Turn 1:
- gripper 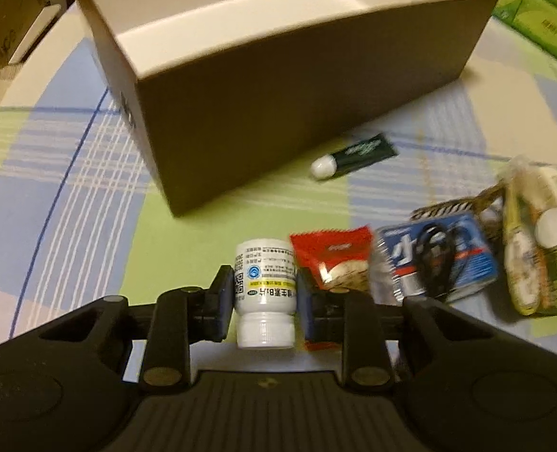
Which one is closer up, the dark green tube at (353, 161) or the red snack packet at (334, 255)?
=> the red snack packet
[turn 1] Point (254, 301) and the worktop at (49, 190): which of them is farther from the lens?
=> the worktop at (49, 190)
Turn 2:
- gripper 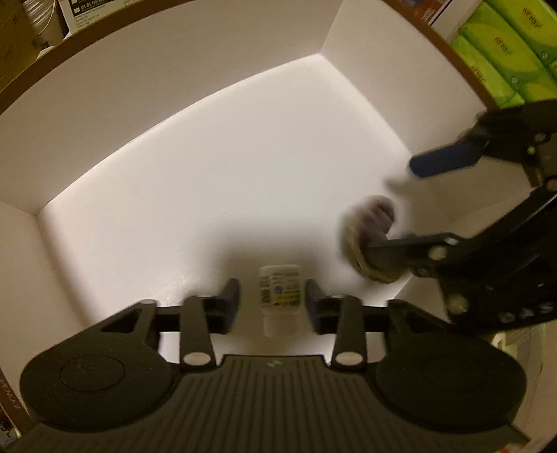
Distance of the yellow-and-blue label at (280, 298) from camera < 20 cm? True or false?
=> true
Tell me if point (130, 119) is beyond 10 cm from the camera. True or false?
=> true
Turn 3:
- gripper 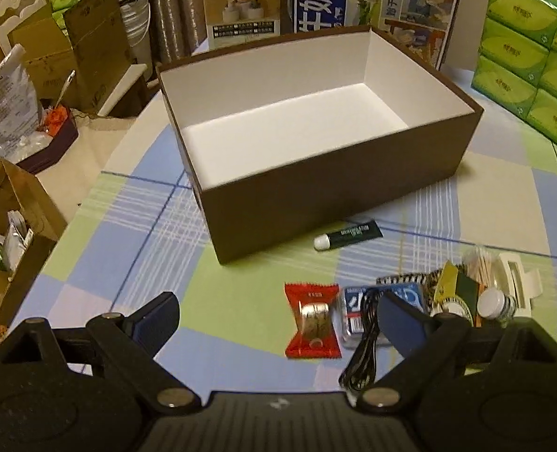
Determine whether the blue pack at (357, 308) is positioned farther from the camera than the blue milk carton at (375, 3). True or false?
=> false
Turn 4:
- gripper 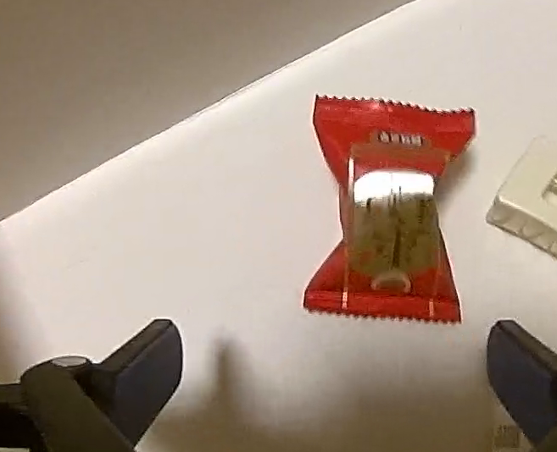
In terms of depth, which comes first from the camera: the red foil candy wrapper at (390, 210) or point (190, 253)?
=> the red foil candy wrapper at (390, 210)
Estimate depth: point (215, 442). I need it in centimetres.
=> 19.8 cm
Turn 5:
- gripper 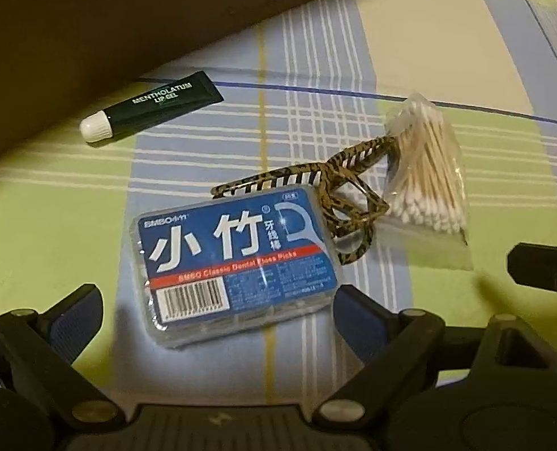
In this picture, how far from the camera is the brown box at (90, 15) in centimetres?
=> 16.1 cm
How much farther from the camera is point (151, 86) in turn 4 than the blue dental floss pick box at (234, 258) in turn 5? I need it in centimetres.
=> 3.9 cm
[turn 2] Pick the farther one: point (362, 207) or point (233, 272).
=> point (362, 207)
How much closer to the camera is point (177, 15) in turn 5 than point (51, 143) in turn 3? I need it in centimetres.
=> 63.8 cm
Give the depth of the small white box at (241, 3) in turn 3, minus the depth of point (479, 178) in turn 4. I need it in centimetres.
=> 28.1 cm
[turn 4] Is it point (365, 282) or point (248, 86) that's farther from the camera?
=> point (248, 86)
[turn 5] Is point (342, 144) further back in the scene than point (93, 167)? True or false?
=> true
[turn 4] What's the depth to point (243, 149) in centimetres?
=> 23.1 cm
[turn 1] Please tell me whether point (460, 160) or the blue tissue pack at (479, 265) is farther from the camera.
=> point (460, 160)
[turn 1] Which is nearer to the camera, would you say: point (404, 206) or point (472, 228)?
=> point (472, 228)
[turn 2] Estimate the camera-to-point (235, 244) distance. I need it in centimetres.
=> 18.6 cm
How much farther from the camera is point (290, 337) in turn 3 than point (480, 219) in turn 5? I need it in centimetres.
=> 8.6 cm
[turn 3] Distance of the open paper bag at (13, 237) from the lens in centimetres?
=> 61.4 cm
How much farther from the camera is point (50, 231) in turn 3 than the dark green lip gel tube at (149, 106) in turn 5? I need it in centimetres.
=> 32.2 cm
